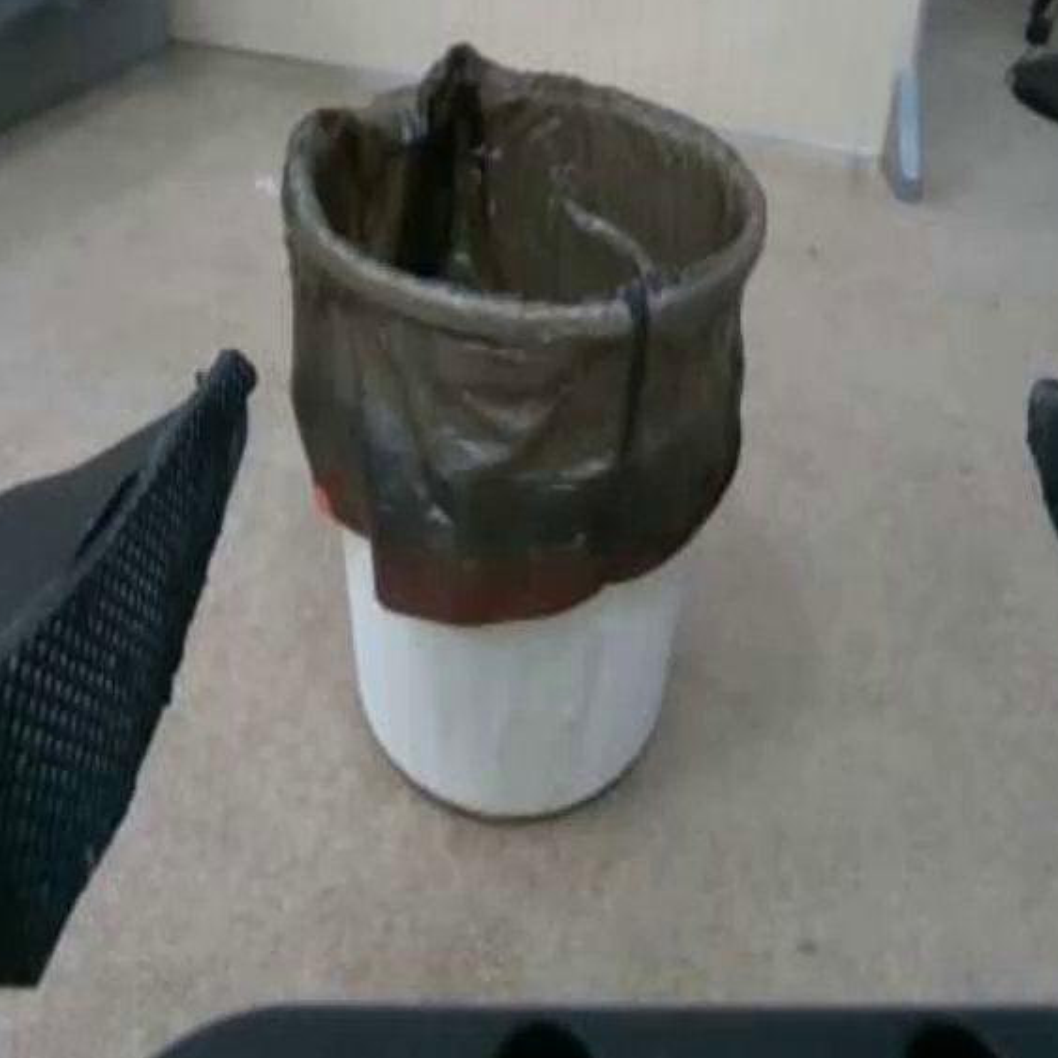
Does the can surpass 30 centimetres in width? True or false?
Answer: False.
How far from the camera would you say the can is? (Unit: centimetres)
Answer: 40.4 centimetres.
